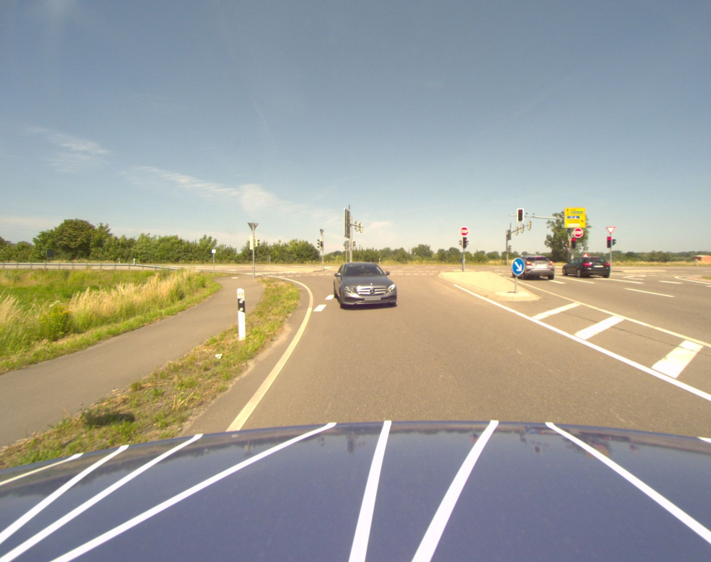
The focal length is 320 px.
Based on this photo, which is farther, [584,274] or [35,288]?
[35,288]

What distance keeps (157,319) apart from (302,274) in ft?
61.1

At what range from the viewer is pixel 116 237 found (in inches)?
2723

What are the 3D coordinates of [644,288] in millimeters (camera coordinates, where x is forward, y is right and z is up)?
(12968, 13126, -358)

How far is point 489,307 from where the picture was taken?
32.7ft

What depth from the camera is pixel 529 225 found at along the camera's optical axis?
41371mm

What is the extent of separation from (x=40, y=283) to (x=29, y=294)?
949 centimetres

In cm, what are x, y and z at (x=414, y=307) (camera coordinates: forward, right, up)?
(1074, 208, -88)

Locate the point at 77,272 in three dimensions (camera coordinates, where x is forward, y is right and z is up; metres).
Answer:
(39.22, -31.01, 1.13)

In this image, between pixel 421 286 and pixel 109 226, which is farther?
pixel 109 226

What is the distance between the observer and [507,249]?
50.7 metres

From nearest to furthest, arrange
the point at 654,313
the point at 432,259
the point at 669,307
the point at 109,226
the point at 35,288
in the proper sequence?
1. the point at 654,313
2. the point at 669,307
3. the point at 35,288
4. the point at 432,259
5. the point at 109,226

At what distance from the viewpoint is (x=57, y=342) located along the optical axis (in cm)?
865

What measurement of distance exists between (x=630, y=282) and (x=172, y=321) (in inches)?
861

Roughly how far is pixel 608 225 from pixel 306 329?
33553 millimetres

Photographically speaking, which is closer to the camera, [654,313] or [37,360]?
[37,360]

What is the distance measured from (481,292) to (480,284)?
2877 mm

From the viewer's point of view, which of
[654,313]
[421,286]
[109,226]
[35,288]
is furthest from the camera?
[109,226]

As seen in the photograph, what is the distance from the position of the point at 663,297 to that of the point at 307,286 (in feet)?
55.3

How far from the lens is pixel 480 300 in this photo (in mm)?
11545

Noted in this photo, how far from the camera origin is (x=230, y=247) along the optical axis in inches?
2545

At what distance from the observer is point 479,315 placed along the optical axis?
8.61m

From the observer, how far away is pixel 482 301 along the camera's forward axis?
1138cm
